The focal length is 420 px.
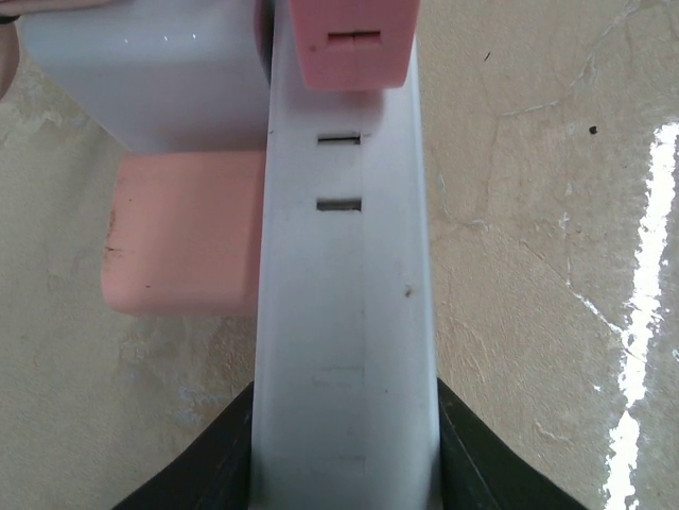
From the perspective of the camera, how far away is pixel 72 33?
8.9 cm

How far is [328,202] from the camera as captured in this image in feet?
0.246

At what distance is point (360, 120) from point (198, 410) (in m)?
0.135

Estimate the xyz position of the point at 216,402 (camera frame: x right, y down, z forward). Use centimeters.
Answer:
(-4.9, 5.7, 16.3)

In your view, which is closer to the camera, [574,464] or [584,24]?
[574,464]

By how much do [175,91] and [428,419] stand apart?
3.60 inches

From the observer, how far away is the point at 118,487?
0.539ft

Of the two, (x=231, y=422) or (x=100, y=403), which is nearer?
(x=231, y=422)

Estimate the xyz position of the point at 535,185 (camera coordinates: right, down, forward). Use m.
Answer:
(0.072, -0.026, 0.154)

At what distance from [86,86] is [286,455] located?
0.312 ft

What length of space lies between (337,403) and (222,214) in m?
0.054

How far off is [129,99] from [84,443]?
147mm

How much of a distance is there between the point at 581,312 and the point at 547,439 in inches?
1.72

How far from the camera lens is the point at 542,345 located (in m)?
0.141

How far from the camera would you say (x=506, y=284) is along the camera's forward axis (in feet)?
0.487

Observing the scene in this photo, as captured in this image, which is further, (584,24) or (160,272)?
(584,24)

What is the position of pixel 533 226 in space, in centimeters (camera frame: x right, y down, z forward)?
(7.0, -1.1, 15.1)

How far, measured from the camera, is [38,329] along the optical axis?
18.9 cm

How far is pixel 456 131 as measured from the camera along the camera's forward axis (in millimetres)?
165

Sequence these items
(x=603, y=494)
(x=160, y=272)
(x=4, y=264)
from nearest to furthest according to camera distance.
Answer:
(x=160, y=272), (x=603, y=494), (x=4, y=264)

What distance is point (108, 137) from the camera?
0.205 m

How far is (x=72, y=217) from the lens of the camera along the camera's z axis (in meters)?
0.199

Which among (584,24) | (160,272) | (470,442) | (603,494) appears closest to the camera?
(470,442)
